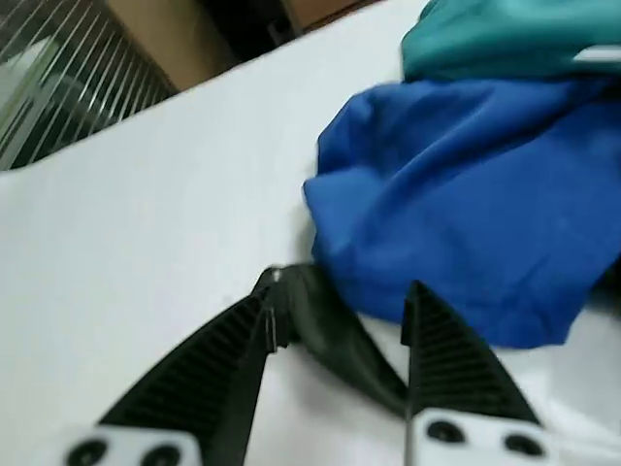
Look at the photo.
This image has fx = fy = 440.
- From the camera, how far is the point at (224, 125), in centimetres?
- Around 36.3 cm.
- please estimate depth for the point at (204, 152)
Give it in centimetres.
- About 35.3 cm from the camera.
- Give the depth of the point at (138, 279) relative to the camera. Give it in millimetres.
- 292 mm.
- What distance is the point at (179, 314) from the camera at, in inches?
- Looks like 10.3 in.
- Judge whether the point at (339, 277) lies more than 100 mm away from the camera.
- Yes.
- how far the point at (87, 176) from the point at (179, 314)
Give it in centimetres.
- ~20.0 cm
